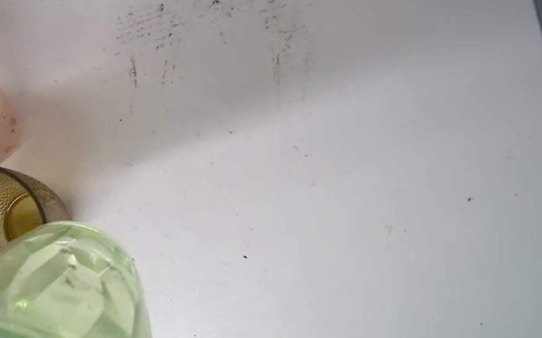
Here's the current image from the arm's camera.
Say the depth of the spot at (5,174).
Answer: 188 millimetres
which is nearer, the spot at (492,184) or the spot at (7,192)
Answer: The spot at (7,192)
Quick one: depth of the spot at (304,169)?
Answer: 297 millimetres
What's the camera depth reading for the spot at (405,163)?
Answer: 309 millimetres
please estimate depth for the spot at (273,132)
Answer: 294 millimetres
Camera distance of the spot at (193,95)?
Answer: 285 millimetres
